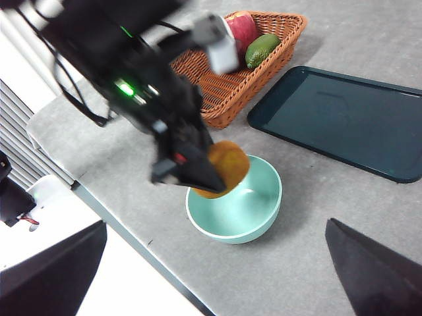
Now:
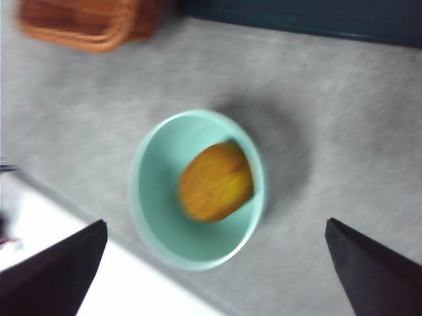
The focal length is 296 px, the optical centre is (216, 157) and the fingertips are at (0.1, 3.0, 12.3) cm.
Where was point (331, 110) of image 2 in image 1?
[323, 191]
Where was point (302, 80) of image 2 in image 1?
[309, 172]
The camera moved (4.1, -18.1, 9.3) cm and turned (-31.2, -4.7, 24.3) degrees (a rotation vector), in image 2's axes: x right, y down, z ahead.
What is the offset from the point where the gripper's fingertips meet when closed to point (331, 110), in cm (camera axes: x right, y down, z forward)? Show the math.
Match in image 1: (323, 191)
Lens distortion: small
Without the rotation = (323, 191) rotated by (31.2, 4.7, -24.3) degrees = (336, -41)
Shift in y = -41 - 110 = -151 px
Pixels from centre = -41 - 157 = -198 px
Depth = (focal length * move down - pixels from centre * move ahead) / shift = (296 * (-18.1) - (-198) * 9.3) / (-151) = (-5357.6 - (-1841.4)) / (-151) = -3516.2 / (-151) = 23.3 cm
Right of the camera = (x - centre x) * depth / focal length = (331 - 216) * 23.3 / 296 = 9.1 cm
Down from the camera = (y - centre y) * depth / focal length = (110 - 157) * 23.3 / 296 = -3.7 cm
From the fingertips = (right, down, depth) - fingertips = (9.1, -3.7, 23.3) - (0.1, 3.0, 12.3) = (9.0, -6.7, 11.0) cm
Is that point where the fingertips would close? no
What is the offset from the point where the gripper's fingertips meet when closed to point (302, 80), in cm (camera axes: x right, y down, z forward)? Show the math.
Match in image 1: (309, 172)
Lens distortion: small
Without the rotation = (309, 172) rotated by (31.2, 4.7, -24.3) degrees = (314, -58)
Shift in y = -58 - 80 = -138 px
Pixels from centre = -58 - 157 = -215 px
Depth = (focal length * move down - pixels from centre * move ahead) / shift = (296 * (-18.1) - (-215) * 9.3) / (-138) = (-5357.6 - (-1999.5)) / (-138) = -3358.1 / (-138) = 24.3 cm
Right of the camera = (x - centre x) * depth / focal length = (302 - 216) * 24.3 / 296 = 7.1 cm
Down from the camera = (y - centre y) * depth / focal length = (80 - 157) * 24.3 / 296 = -6.3 cm
From the fingertips = (right, down, depth) - fingertips = (7.1, -6.3, 24.3) - (0.1, 3.0, 12.3) = (7.0, -9.3, 12.0) cm
Is that point where the fingertips would close? no
